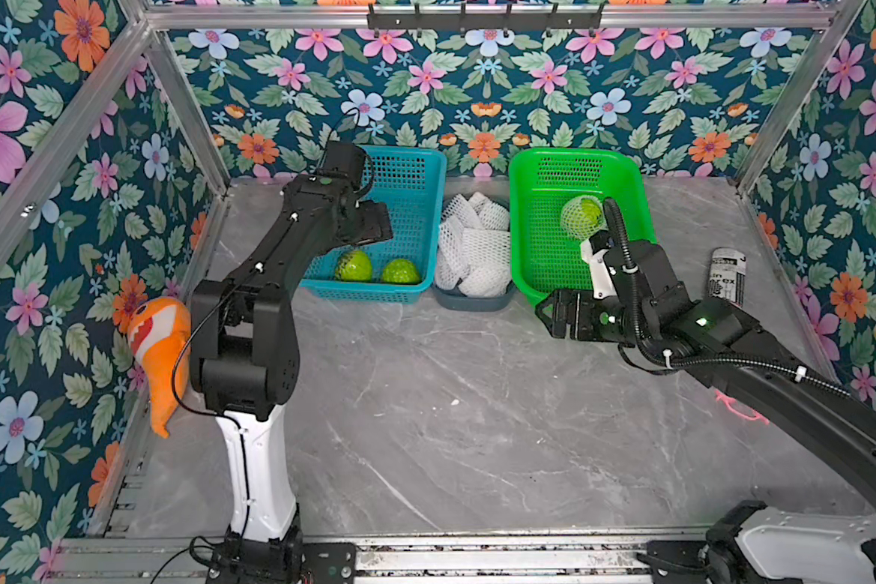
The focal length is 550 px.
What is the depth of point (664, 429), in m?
0.880
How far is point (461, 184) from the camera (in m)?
1.221
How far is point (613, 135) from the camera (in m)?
1.173
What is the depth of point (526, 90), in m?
1.094
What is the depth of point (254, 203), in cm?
121.1
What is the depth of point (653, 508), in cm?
80.8
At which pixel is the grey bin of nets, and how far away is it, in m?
(447, 300), 1.011 m
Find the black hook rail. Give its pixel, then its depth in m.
(462, 19), 0.935 m
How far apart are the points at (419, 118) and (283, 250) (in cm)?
60.9
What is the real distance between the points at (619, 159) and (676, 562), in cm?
72.2
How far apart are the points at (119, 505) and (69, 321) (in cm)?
29.1
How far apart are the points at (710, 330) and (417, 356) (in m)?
0.535
